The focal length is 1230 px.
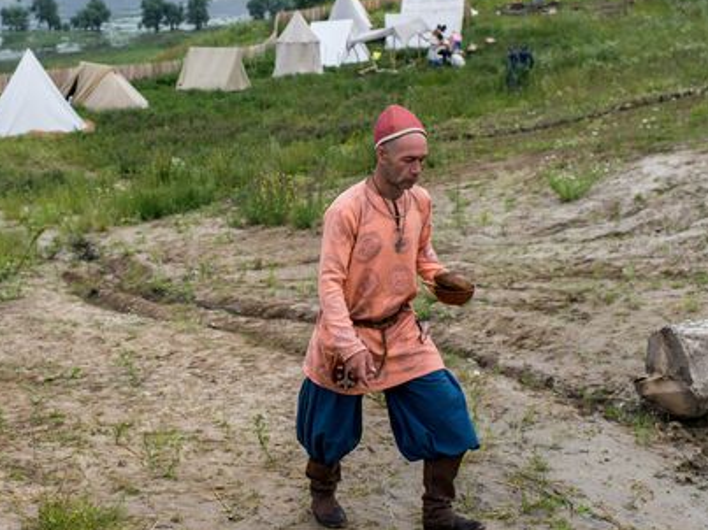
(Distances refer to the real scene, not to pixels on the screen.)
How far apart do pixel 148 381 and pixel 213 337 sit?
959 millimetres

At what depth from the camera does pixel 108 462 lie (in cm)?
608

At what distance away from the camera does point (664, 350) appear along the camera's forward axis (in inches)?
256

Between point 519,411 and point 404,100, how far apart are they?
15.3 metres

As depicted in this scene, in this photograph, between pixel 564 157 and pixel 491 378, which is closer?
pixel 491 378

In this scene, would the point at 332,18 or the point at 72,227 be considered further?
the point at 332,18

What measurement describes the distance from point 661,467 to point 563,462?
45 centimetres

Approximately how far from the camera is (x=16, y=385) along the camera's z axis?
7573 mm

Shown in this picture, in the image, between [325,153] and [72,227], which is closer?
[72,227]

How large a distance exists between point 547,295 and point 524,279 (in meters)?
0.52

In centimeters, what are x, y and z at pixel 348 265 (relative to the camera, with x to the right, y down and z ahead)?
(-2, 0, 512)

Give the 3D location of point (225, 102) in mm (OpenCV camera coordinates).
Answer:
(-2652, -3367, 25331)

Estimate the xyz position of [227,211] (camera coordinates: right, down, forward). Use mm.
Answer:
(-1294, -548, 12556)

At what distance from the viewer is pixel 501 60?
25.4 metres

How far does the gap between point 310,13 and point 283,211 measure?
28616mm

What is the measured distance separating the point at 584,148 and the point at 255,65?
65.9ft

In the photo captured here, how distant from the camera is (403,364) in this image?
507 cm

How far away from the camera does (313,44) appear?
30.1m

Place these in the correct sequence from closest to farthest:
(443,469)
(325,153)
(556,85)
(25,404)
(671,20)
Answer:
1. (443,469)
2. (25,404)
3. (325,153)
4. (556,85)
5. (671,20)

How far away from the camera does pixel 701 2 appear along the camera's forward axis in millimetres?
30339

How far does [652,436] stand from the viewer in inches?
250

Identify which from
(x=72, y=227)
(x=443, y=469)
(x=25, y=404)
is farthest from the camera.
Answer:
(x=72, y=227)

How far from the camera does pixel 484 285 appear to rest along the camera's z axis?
8858 mm
